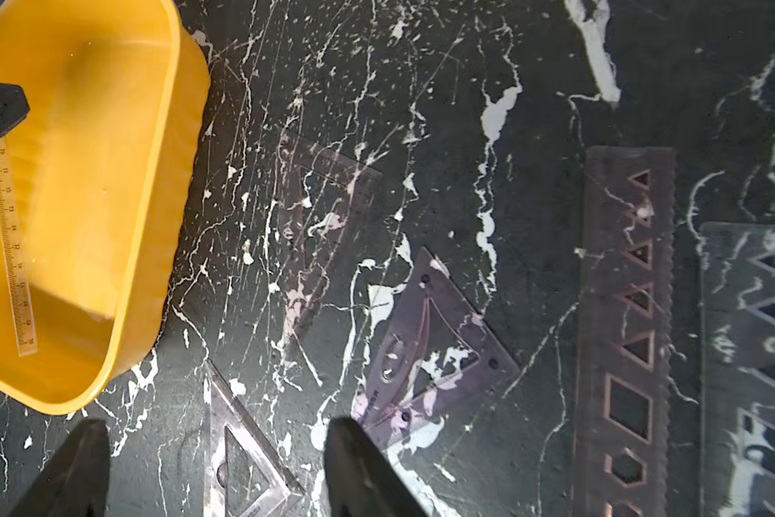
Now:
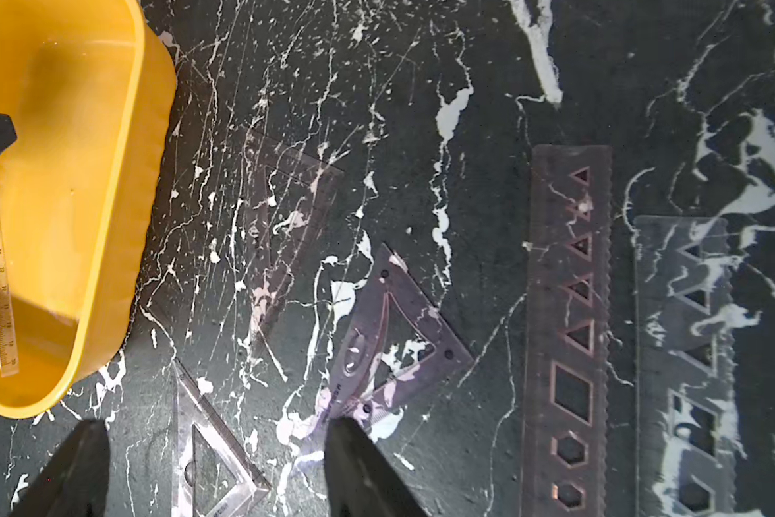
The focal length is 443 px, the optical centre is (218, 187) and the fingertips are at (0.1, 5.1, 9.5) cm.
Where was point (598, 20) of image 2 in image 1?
[661, 14]
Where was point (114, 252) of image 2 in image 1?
[149, 252]
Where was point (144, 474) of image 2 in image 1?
[176, 473]
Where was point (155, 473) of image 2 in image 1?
[188, 473]
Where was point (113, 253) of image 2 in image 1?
[147, 252]
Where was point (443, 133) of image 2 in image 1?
[488, 134]
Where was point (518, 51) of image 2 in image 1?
[572, 47]
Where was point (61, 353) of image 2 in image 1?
[95, 351]
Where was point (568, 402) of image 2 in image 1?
[625, 418]
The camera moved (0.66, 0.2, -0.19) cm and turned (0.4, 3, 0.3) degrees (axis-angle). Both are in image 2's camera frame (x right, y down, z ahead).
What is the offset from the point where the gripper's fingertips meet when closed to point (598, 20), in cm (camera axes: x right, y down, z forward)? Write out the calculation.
In image 1: (661, 14)
Lens distortion: small
Without the rotation = (661, 14) rotated by (-0.4, -3, -0.3) degrees = (615, 24)
Parallax in x = 615 − 598 = 17 px
Pixels from centre = 615 − 218 = 397 px
Depth = (focal length × move right − pixels from centre × move ahead) ÷ parallax = (443 × 0.66 − 397 × (-0.19)) ÷ 17 = (292.38 − (-75.43)) ÷ 17 = 367.81 ÷ 17 = 21.6 cm
Right of the camera ≈ 18.6 cm
Down from the camera ≈ -7.6 cm
From the fingertips = (right, down, depth) − fingertips = (18.6, -7.6, 21.6) − (0.1, 5.1, 9.5) = (18.5, -12.7, 12.1) cm
Between the fingers? no
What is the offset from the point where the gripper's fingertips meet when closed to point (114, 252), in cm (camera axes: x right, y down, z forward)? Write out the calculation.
In image 1: (149, 252)
Lens distortion: small
Without the rotation = (149, 252) rotated by (-0.4, -3, -0.3) degrees = (125, 256)
Parallax in x = 125 − 114 = 11 px
Pixels from centre = 125 − 218 = -93 px
Depth = (focal length × move right − pixels from centre × move ahead) ÷ parallax = (443 × 0.66 − (-93) × (-0.19)) ÷ 11 = (292.38 − 17.67) ÷ 11 = 274.71 ÷ 11 = 25.0 cm
Right of the camera ≈ -5.9 cm
Down from the camera ≈ 3.4 cm
From the fingertips = (right, down, depth) − fingertips = (-5.9, 3.4, 25.0) − (0.1, 5.1, 9.5) = (-6.0, -1.7, 15.5) cm
Between the fingers? no
